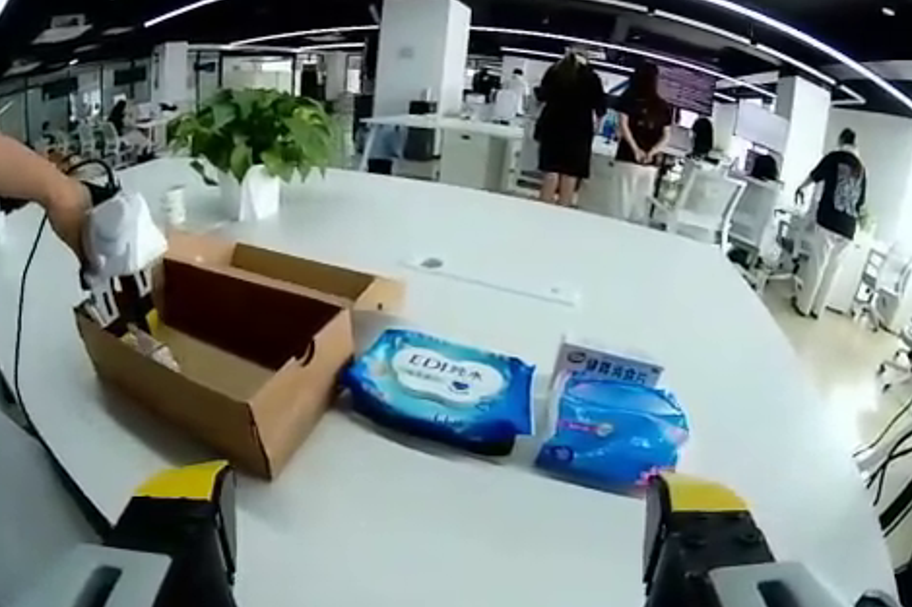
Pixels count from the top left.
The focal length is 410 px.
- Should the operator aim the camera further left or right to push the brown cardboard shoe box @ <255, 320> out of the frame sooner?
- right
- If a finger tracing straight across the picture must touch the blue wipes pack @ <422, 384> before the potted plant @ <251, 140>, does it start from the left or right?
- right
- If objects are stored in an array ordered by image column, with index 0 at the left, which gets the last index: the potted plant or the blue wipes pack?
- the blue wipes pack
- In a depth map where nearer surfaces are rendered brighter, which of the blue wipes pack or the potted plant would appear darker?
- the potted plant
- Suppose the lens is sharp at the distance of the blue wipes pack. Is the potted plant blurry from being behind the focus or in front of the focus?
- behind the focus
